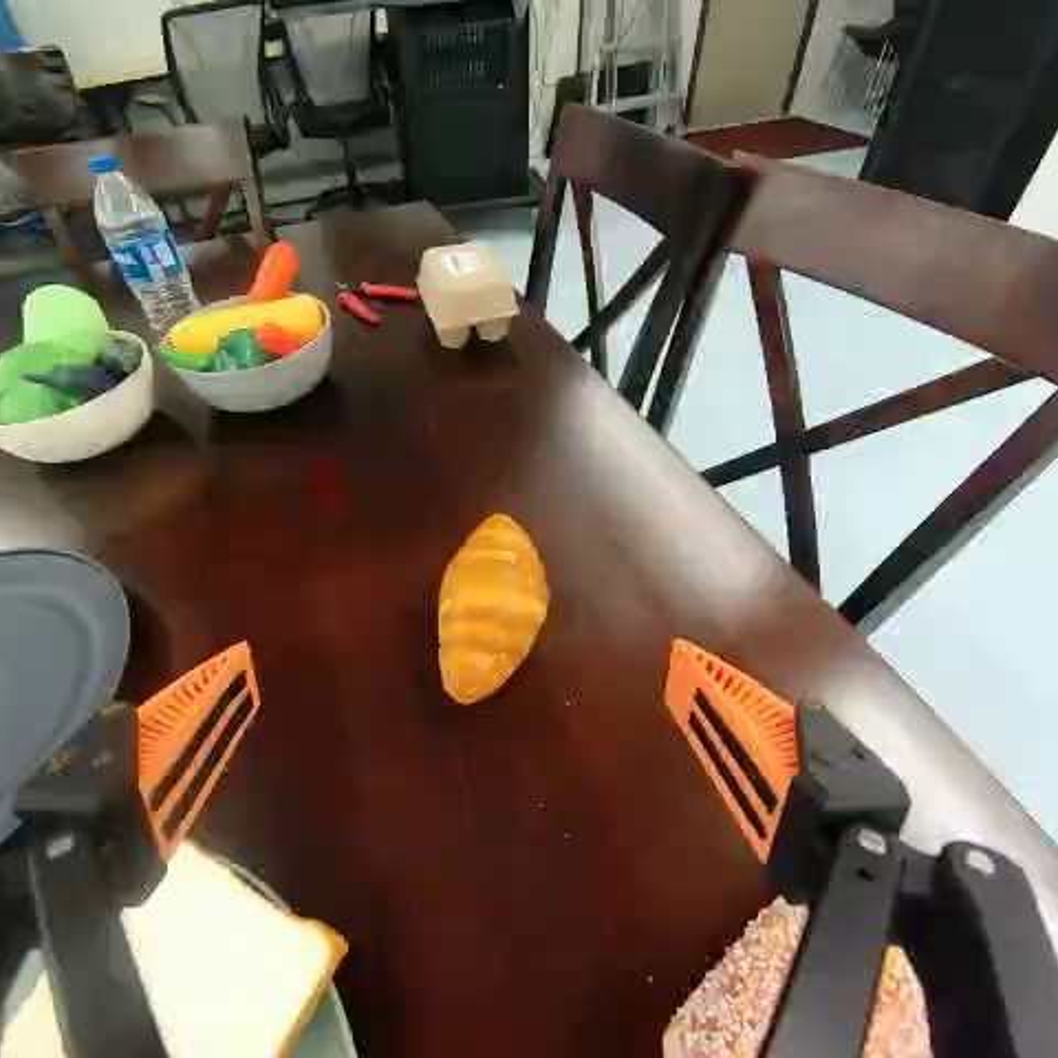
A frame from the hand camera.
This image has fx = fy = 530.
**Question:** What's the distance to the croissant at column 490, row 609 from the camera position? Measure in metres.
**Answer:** 0.311 metres.

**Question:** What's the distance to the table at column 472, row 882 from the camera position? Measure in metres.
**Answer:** 0.254 metres.

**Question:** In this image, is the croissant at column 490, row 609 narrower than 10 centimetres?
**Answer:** Yes.

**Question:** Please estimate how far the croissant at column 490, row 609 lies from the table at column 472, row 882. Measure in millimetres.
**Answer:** 139 millimetres.

